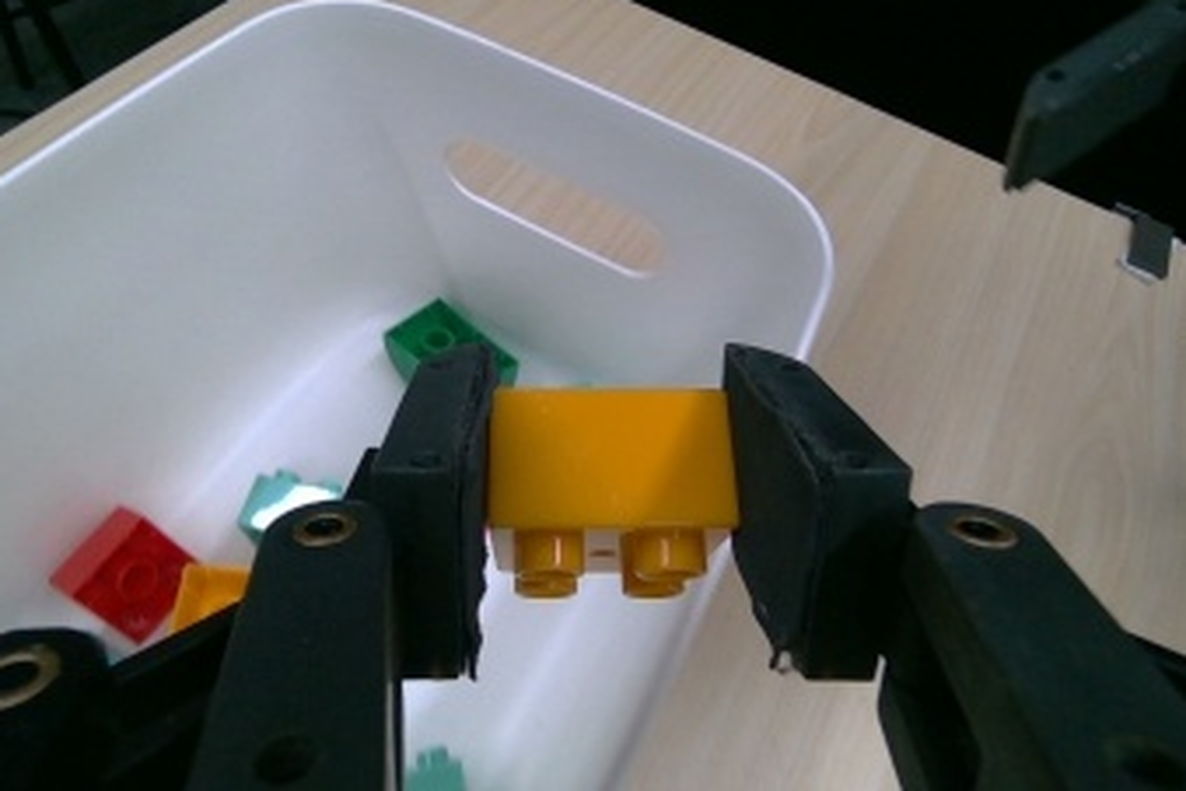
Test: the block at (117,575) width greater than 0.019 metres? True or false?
True
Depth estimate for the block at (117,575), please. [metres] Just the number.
0.241
